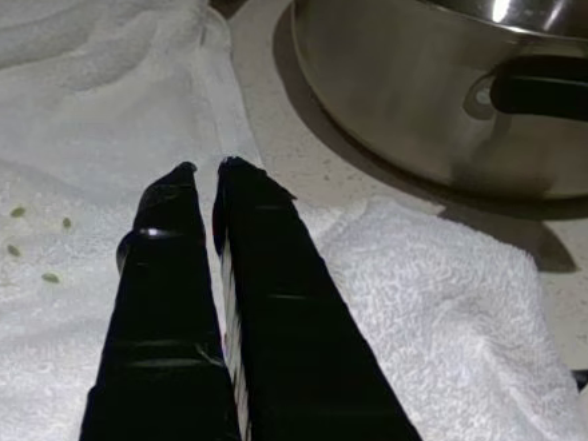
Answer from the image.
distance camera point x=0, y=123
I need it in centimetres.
46.3 cm
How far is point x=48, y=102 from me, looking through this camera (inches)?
19.0 in
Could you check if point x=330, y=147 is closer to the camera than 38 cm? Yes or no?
No
